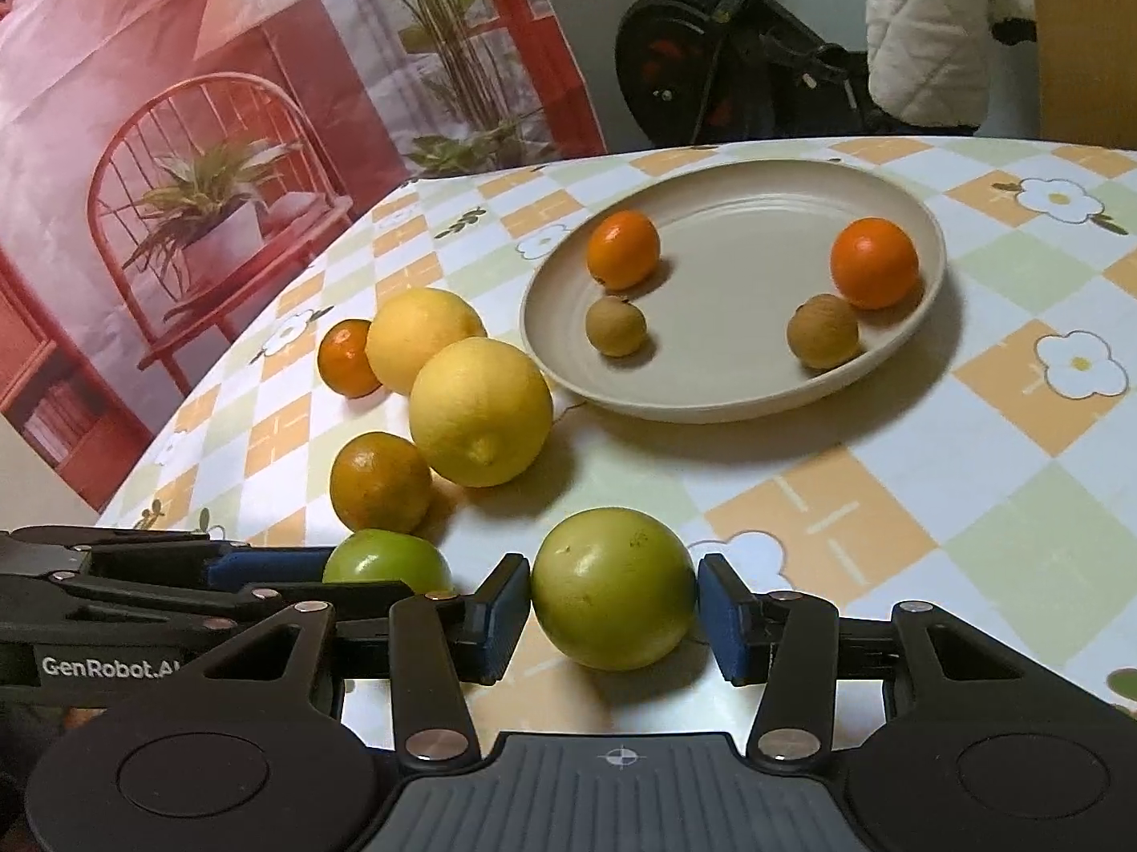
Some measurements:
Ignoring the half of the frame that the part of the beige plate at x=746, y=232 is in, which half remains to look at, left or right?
left
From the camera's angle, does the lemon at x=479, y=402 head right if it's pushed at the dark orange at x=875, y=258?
yes
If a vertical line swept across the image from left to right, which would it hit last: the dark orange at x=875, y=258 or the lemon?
the dark orange
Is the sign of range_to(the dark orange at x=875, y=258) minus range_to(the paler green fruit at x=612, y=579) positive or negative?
positive
